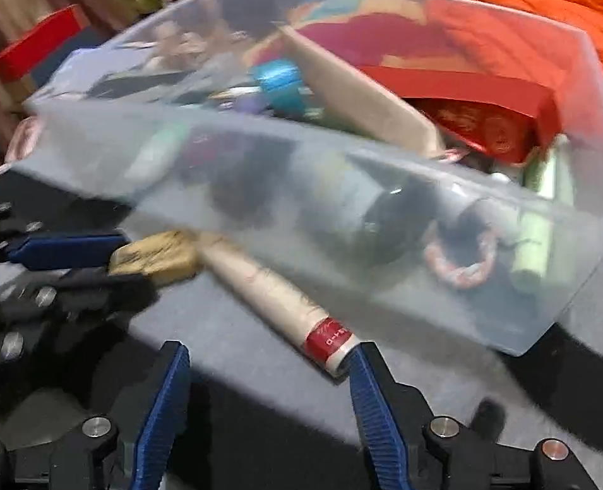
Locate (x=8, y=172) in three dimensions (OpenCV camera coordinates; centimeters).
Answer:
(-24.4, -6.4, 25.6)

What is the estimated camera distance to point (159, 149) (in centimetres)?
14.0

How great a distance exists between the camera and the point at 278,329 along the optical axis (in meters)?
0.144

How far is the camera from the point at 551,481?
55 millimetres

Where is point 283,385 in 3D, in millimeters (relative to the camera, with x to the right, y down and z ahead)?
(-6, 49, 130)

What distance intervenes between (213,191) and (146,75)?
0.138 meters

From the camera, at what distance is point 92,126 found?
151 mm

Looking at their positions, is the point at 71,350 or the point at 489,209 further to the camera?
the point at 71,350

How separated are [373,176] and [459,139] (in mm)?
94

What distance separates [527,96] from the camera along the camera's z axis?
0.148 meters

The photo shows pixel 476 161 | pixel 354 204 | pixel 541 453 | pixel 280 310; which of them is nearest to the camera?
pixel 541 453

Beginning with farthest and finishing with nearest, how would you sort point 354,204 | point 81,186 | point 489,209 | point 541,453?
point 81,186 → point 354,204 → point 489,209 → point 541,453

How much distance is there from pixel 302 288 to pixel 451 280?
2.46 inches

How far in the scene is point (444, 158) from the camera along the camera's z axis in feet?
0.519

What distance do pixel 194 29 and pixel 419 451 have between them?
0.282 m

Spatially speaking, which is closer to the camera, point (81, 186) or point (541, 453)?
point (541, 453)

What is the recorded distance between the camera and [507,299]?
0.106 metres

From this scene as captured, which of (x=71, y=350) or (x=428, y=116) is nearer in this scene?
(x=71, y=350)

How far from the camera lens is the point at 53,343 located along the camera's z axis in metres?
0.150

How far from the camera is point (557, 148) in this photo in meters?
0.168

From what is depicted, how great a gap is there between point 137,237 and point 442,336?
152 mm

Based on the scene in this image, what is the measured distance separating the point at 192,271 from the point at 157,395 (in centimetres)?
8.4

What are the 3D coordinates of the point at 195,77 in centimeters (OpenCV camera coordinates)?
(-7.6, -12.4, 26.2)
